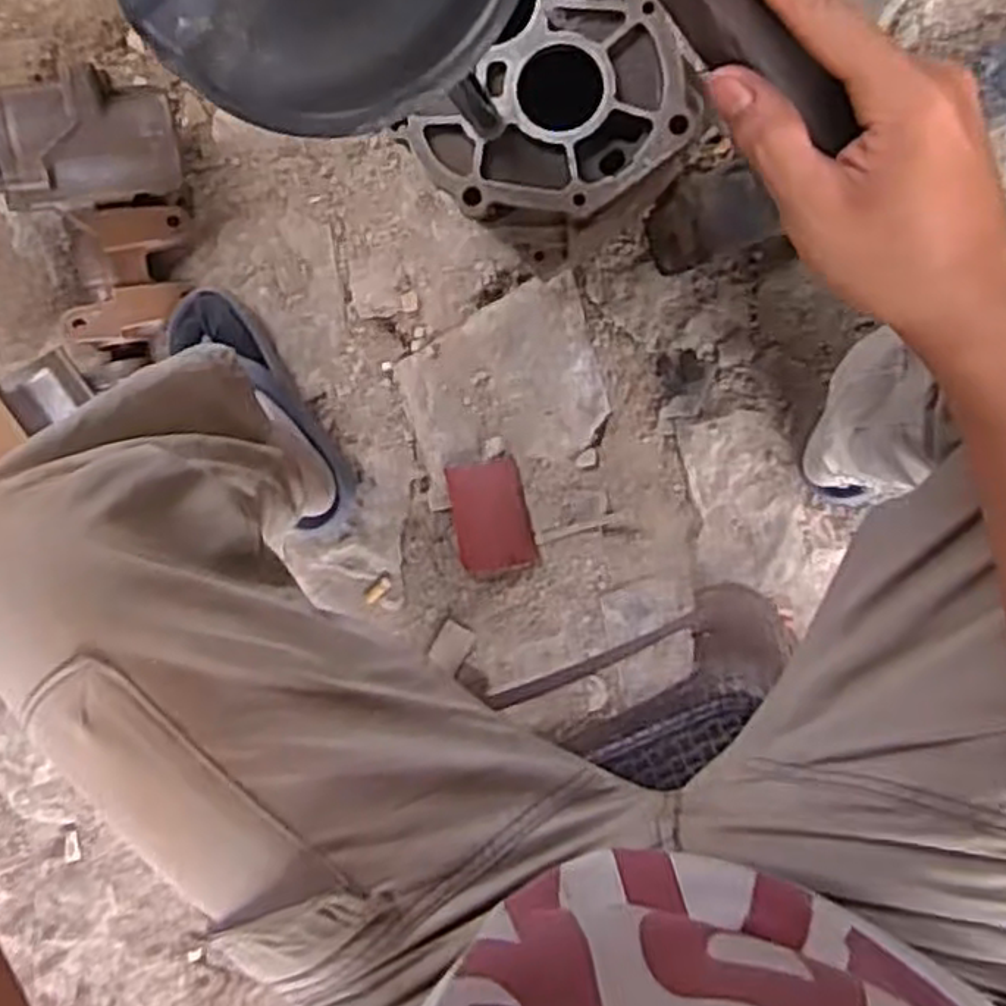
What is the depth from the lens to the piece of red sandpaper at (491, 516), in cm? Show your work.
Edge pixels: (477, 460), (505, 575)
Actual size across the view ≈ 11.2 cm
Size in the image = √((505 − 477)² + (575 − 460)²) = 118 px
Focal length ≈ 970 px
Depth = focal length × actual size ÷ size in the image = 970 × 11.2 ÷ 118 = 92.1 cm
